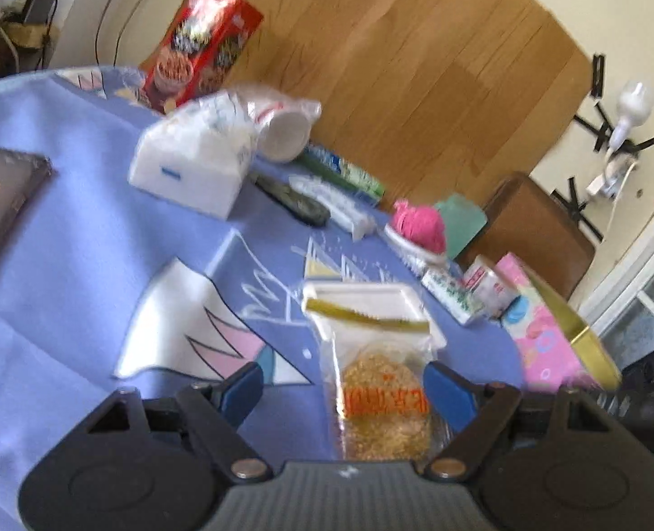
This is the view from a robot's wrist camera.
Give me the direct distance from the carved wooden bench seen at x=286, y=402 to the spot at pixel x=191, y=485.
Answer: not in the image
